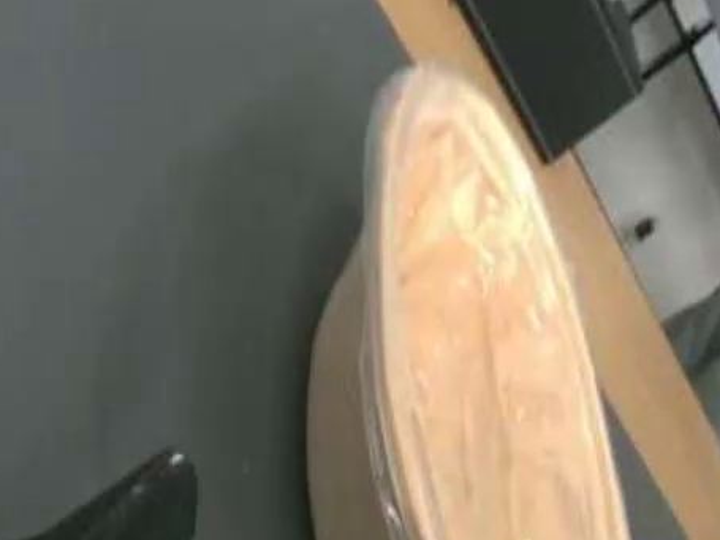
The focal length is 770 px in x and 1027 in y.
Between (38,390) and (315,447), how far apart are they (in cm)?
8.2

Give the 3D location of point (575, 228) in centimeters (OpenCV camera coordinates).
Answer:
(18.3, -2.6, 64.4)

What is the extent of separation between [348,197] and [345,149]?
22mm

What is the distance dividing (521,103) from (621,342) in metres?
0.174

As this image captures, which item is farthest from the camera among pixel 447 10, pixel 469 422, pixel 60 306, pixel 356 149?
pixel 447 10

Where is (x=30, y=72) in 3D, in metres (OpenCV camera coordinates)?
(-0.086, -0.039, 0.219)

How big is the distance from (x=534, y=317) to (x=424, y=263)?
53mm

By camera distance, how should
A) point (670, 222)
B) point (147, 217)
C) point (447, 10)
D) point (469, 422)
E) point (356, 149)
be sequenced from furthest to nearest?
1. point (670, 222)
2. point (447, 10)
3. point (356, 149)
4. point (469, 422)
5. point (147, 217)

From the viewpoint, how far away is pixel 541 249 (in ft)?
1.046

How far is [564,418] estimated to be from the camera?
29.3 centimetres

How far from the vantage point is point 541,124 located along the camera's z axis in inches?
24.53

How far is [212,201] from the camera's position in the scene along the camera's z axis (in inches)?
10.28

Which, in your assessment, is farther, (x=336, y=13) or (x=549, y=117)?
(x=549, y=117)

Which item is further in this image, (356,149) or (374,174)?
(356,149)

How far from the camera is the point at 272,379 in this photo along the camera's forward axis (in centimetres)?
25.2

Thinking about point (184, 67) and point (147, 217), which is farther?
point (184, 67)

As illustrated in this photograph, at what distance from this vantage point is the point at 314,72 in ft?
1.166

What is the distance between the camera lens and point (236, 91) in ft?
0.977

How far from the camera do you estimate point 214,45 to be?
0.298 m

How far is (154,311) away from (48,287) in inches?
1.25

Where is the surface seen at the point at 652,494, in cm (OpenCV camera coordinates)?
(22.1, 12.6, 55.1)

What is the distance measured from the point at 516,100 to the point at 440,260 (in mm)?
353

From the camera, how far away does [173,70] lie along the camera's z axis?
27.0 cm
